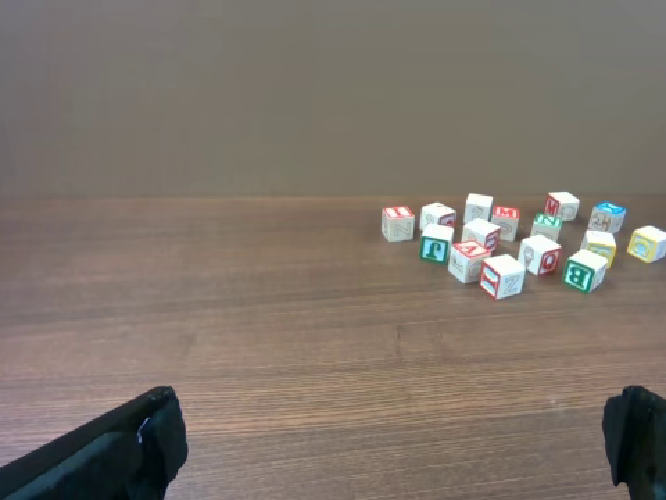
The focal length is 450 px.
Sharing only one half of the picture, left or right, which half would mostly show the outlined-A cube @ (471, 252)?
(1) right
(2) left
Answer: 1
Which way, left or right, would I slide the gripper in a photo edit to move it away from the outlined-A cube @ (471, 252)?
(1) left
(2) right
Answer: 1
